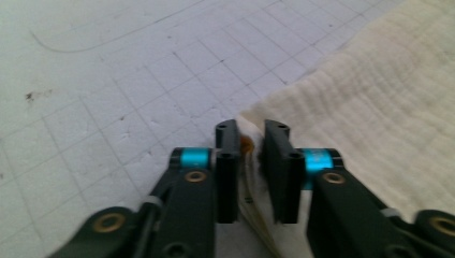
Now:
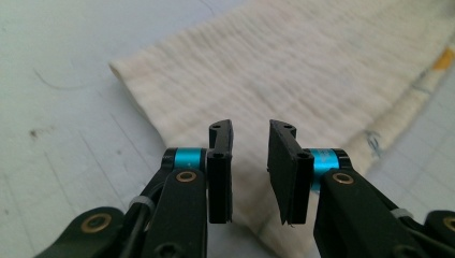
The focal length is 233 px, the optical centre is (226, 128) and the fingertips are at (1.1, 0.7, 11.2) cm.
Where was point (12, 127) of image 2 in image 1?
[6, 89]
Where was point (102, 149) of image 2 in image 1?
[104, 115]
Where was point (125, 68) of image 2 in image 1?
[129, 32]
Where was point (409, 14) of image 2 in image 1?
out of view
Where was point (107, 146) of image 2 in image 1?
[109, 112]
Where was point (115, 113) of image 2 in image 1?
[118, 78]
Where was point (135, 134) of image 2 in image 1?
[140, 101]
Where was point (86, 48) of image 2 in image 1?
[87, 11]
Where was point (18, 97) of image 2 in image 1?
[13, 58]
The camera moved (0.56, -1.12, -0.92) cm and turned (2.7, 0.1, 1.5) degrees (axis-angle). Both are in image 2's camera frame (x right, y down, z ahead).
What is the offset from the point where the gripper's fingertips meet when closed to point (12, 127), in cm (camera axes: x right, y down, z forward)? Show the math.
Match in image 1: (6, 89)
Lens distortion: small
Without the rotation = (6, 89) rotated by (-2.7, -0.1, -1.5) degrees = (6, 106)
Shift in y = 106 - 127 = -21 px
Pixels from centre = 106 - 128 = -22 px
Depth = (focal length · move down - pixels from centre · move ahead) / shift = (233 · (-1.12) - (-22) · (-0.92)) / (-21) = (-260.96 - 20.24) / (-21) = -281.2 / (-21) = 13.4 cm
Right of the camera = (x - centre x) · depth / focal length = (12 - 226) · 13.4 / 233 = -12.3 cm
Down from the camera = (y - centre y) · depth / focal length = (127 - 128) · 13.4 / 233 = -0.1 cm
From the fingertips = (right, down, depth) - fingertips = (-12.3, -0.1, 13.4) - (1.1, 0.7, 11.2) = (-13.4, -0.8, 2.2) cm
Between the fingers? no
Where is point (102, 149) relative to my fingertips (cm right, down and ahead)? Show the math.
Match in image 1: (104, 115)
Lens distortion: small
Without the rotation = (104, 115) rotated by (-2.7, -0.1, -1.5) degrees = (103, 129)
Shift in y = 129 - 149 = -20 px
Pixels from centre = 129 - 128 = 1 px
Depth = (focal length · move down - pixels from centre · move ahead) / shift = (233 · (-1.12) - 1 · (-0.92)) / (-20) = (-260.96 - (-0.92)) / (-20) = -260.04 / (-20) = 13.0 cm
Right of the camera = (x - centre x) · depth / focal length = (102 - 226) · 13.0 / 233 = -6.9 cm
Down from the camera = (y - centre y) · depth / focal length = (149 - 128) · 13.0 / 233 = 1.2 cm
From the fingertips = (right, down, depth) - fingertips = (-6.9, 1.2, 13.0) - (1.1, 0.7, 11.2) = (-8.0, 0.5, 1.8) cm
Between the fingers? no
